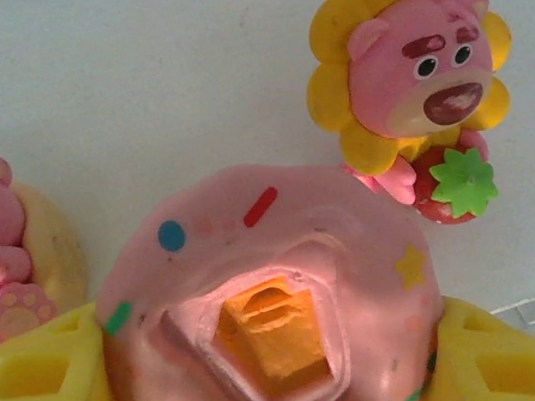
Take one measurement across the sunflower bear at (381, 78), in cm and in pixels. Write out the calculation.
Actual span: about 5.1 cm
Edges: (312, 76), (503, 84)
Apparent span = sqrt((503 - 312)^2 + (84 - 76)^2) = 191 px
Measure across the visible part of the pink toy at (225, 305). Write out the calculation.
Actual span: about 5.7 cm
Edges: (96, 305), (442, 305)
Apparent span = 442 - 96 = 346 px
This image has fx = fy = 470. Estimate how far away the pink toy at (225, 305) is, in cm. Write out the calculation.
Distance = focal length * actual span / apparent span = 470 * 5.7 / 346 = 7.7 cm
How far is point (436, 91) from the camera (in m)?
0.106
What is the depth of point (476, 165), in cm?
11.7
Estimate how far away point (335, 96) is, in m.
0.116
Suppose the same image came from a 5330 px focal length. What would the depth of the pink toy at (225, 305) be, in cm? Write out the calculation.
Distance = focal length * actual span / apparent span = 5330 * 5.7 / 346 = 87.8 cm
